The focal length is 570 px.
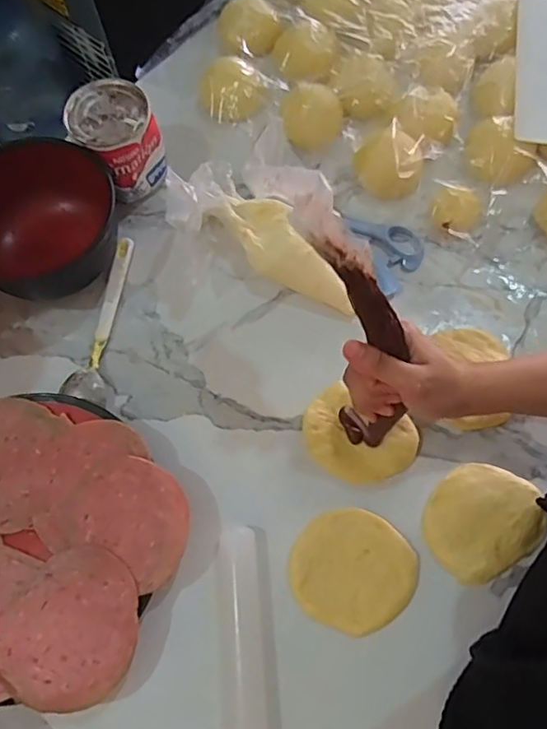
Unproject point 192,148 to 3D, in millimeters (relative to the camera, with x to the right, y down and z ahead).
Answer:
(-84, -225, 600)

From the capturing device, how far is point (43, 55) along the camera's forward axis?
1515mm

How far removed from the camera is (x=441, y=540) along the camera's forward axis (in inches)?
17.02

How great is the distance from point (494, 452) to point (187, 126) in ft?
1.431

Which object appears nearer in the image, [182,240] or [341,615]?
[341,615]

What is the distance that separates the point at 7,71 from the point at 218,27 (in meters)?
1.067

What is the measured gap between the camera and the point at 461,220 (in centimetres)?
53.0

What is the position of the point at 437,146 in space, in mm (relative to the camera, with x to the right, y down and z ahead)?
(154, -205, 540)

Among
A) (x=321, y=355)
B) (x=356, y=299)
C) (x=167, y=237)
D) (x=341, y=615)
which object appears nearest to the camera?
(x=356, y=299)

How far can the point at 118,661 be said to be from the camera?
1.276ft

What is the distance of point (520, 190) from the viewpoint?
52.8cm

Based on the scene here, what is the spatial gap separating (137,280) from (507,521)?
374 millimetres

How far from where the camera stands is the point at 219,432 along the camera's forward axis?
47.5cm

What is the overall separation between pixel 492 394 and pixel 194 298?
10.61 inches

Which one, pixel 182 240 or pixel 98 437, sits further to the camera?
pixel 182 240

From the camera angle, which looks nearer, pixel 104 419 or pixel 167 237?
pixel 104 419

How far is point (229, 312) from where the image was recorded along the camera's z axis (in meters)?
0.516

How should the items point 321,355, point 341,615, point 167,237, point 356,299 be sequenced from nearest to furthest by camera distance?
point 356,299 < point 341,615 < point 321,355 < point 167,237

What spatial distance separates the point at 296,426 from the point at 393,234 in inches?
7.98

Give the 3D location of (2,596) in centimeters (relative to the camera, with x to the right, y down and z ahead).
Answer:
(-20.2, 17.3, 42.8)

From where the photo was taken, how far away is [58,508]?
45.3cm

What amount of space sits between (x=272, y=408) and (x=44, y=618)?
231 mm

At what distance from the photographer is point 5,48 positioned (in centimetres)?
137.0
